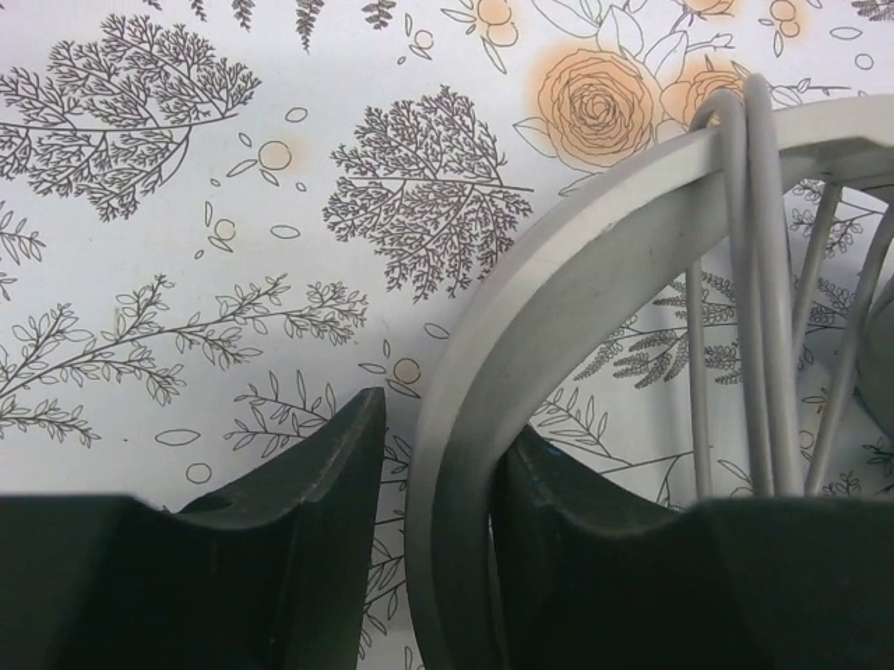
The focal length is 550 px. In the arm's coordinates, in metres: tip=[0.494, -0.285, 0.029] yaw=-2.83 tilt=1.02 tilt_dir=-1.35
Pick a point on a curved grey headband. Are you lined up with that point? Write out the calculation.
Curved grey headband: at (559, 264)
Where the gripper would land if lowered vertically: (431, 406)
Gap right in the image ≈ 0.015 m
Gap up in the image ≈ 0.025 m
Image right, in the arm's axes = (cos(yaw), sin(yaw)) = (cos(-2.83), sin(-2.83)) = (-0.952, -0.307)
Image up, in the arm's axes = (-sin(yaw), cos(yaw)) = (0.307, -0.952)
Move = gap right · image right + gap up · image up = 0.015 · (-0.952, -0.307) + 0.025 · (0.307, -0.952) = (-0.007, -0.028) m
New position = tip + move = (0.494, -0.285) + (-0.007, -0.028) = (0.487, -0.313) m
Distance to move = √((-0.007)² + (-0.028)²) = 0.029 m
Lined up (within 0.02 m)? 0.029 ≥ 0.02, so no
